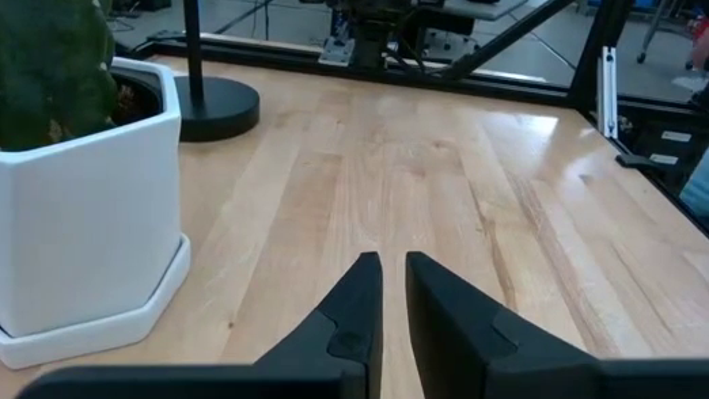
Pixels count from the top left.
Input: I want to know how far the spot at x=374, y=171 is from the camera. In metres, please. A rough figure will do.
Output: Its depth is about 0.47 metres.
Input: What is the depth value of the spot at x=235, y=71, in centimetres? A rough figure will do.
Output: It's roughly 70 centimetres from the lens.
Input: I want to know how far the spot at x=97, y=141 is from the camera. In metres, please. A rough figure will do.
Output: The spot at x=97, y=141 sits about 0.17 metres away.
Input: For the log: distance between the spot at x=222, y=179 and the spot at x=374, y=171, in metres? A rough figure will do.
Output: Estimated: 0.16 metres.
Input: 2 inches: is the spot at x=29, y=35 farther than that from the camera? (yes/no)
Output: Yes
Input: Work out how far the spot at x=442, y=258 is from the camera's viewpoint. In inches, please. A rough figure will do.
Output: It's roughly 14 inches from the lens.
